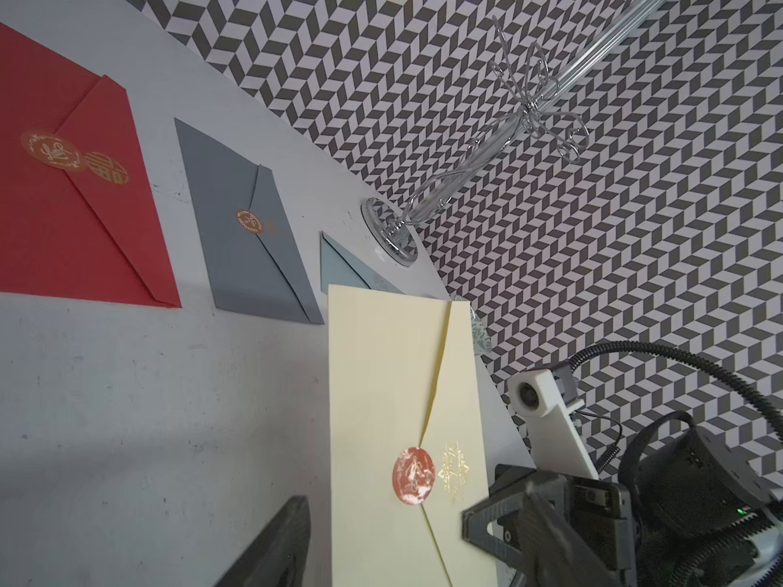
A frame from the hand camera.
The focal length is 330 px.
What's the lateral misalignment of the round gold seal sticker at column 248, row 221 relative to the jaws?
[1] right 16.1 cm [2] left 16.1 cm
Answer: 2
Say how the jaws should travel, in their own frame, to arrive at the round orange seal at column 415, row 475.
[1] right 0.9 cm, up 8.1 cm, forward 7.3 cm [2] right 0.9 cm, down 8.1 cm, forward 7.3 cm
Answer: 2
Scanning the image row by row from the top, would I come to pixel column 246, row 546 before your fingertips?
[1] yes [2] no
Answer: 2
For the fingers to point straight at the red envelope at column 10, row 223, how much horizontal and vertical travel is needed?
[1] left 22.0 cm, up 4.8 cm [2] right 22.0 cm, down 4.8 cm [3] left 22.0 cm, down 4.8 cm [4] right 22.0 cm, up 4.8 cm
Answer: 1
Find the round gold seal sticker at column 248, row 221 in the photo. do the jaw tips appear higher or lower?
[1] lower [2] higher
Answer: 1
